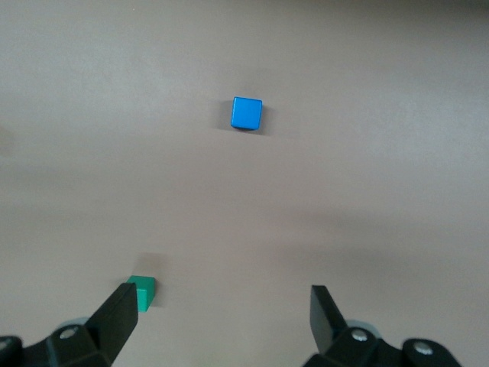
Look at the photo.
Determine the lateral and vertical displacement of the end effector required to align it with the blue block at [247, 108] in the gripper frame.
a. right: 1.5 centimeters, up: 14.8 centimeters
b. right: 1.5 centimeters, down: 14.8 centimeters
a
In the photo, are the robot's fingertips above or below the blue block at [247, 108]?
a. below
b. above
a
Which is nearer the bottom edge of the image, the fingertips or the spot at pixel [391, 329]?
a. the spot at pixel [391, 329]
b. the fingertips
a
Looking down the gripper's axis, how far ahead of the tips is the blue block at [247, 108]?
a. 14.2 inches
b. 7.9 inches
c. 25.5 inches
a
